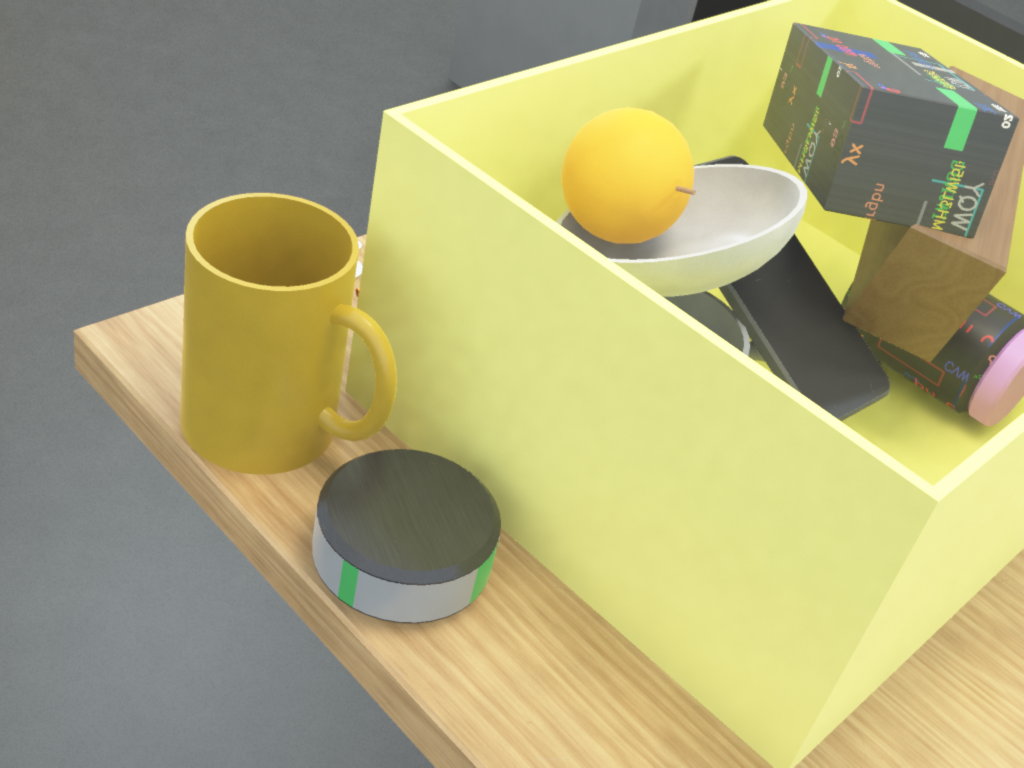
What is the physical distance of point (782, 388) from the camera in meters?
0.485

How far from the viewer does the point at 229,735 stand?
1.348 metres

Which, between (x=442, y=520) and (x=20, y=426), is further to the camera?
(x=20, y=426)

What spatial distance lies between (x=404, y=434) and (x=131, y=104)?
70.62 inches

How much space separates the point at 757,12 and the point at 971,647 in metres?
0.384

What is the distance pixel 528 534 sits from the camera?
0.626 m

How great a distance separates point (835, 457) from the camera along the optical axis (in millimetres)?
476

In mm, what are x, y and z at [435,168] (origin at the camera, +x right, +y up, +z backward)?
(-34, 97, -579)

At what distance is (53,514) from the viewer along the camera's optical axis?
5.022ft

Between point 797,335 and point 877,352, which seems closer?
point 797,335

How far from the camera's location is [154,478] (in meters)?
1.605

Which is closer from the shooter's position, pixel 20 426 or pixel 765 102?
pixel 765 102

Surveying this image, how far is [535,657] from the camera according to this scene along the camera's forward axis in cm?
58.2

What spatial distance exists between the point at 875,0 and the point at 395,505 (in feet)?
1.573

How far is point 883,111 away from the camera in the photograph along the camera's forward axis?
0.611 metres

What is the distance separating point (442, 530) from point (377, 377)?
0.077 meters

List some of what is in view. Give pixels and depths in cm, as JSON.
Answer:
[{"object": "bowl", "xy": [710, 225], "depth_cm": 65.0}, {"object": "box", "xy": [886, 131], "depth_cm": 61.5}]

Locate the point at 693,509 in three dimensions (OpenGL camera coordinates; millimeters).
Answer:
(76, -52, -539)
